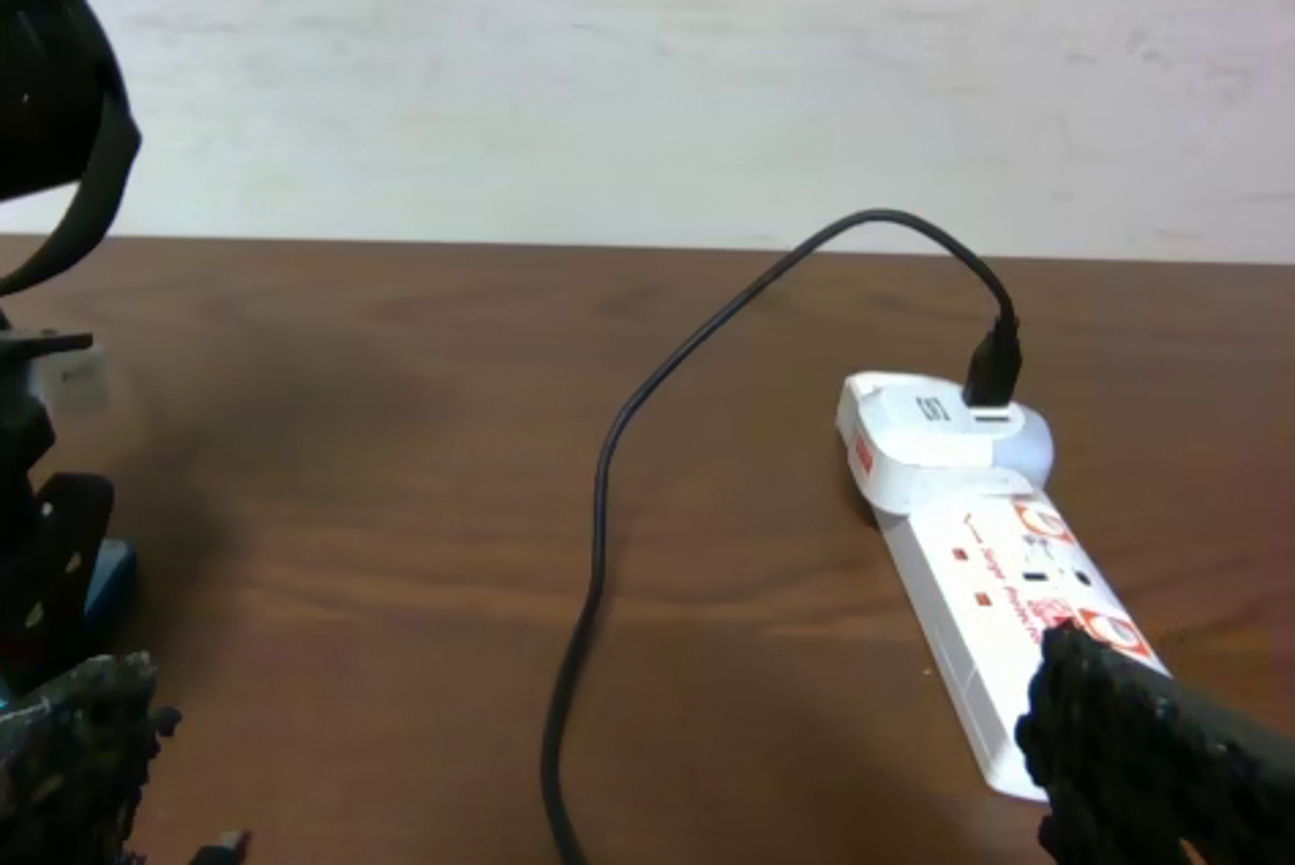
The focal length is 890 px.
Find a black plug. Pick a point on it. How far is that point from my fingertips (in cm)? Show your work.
Where the fingertips would meet: pixel (562, 736), depth: about 9.5 cm
Black plug: pixel (993, 369), depth: about 32.4 cm
Forward = object depth - fingertip depth = 32.4 - 9.5 = 22.9 cm
Right of the fingertips: about 15.8 cm
Down from the fingertips: about -5.0 cm
Distance = sqrt(forward^2 + right^2 + down^2) = sqrt(22.9^2 + 15.8^2 + (-5.0)^2) = 28.3 cm
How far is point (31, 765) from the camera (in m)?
0.08
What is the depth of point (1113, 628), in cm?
28.1
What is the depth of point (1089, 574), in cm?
30.3
